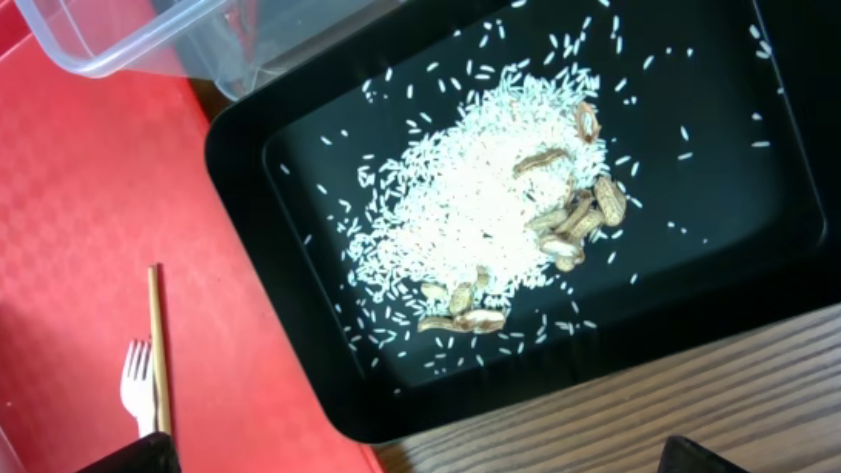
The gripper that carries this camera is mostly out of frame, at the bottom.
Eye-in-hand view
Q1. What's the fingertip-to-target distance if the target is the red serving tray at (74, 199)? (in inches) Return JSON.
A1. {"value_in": 12.7}

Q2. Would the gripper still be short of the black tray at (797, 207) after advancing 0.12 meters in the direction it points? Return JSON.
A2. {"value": true}

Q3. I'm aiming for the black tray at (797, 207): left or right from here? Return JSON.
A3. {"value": "right"}

